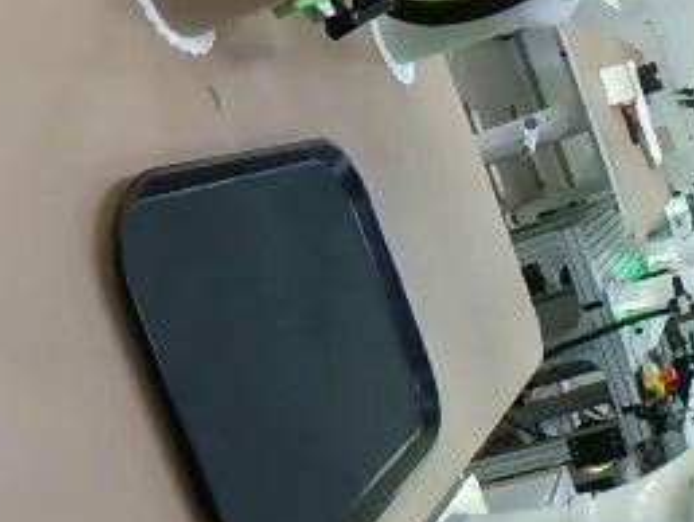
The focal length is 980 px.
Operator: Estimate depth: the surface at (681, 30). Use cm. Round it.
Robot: roughly 434 centimetres
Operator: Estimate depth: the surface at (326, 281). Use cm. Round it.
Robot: roughly 72 centimetres
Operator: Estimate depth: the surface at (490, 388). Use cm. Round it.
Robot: roughly 98 centimetres
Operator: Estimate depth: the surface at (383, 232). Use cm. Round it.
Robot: roughly 86 centimetres
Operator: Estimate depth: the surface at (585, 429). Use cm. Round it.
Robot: roughly 257 centimetres
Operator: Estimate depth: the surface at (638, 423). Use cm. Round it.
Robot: roughly 245 centimetres
